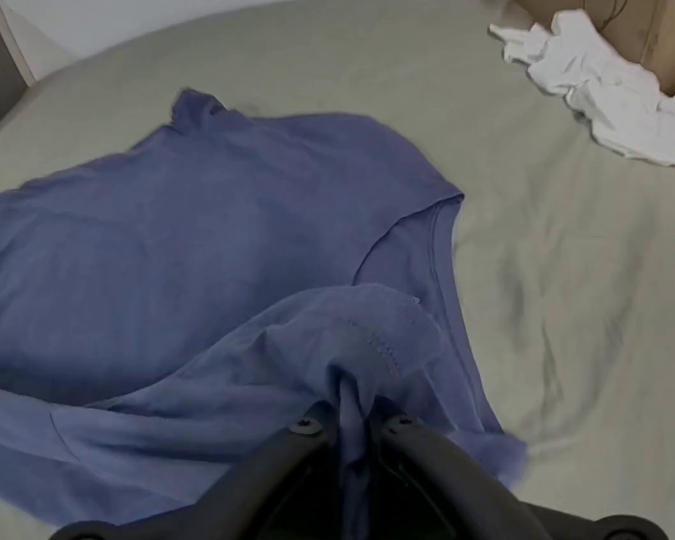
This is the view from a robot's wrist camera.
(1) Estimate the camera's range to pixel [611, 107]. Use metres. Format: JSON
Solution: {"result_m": 0.284}
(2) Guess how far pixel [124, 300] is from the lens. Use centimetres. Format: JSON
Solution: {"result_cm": 26.0}
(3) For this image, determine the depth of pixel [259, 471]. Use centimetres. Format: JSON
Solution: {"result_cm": 7.0}
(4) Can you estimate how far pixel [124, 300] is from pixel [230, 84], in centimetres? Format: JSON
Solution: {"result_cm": 34.3}
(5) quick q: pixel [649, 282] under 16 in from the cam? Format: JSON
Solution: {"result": true}
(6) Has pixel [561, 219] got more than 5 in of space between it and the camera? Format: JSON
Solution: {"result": true}
